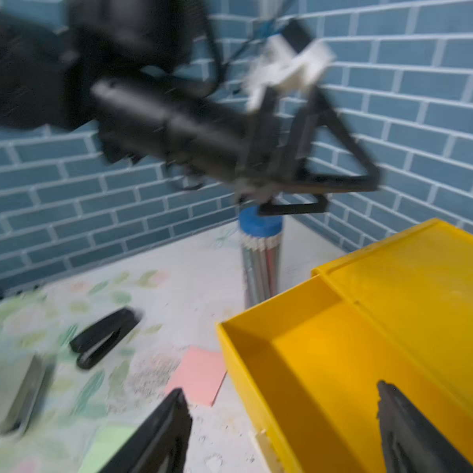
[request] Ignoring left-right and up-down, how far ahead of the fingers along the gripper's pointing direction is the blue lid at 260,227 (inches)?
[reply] 11.0
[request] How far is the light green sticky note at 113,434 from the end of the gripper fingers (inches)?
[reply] 14.9
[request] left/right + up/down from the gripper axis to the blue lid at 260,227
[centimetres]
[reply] left: 2.9, then down: 5.7
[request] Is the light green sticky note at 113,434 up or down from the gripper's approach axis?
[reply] down
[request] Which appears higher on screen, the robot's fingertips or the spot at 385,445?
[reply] the robot's fingertips
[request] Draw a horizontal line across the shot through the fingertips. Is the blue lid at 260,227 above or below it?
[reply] above
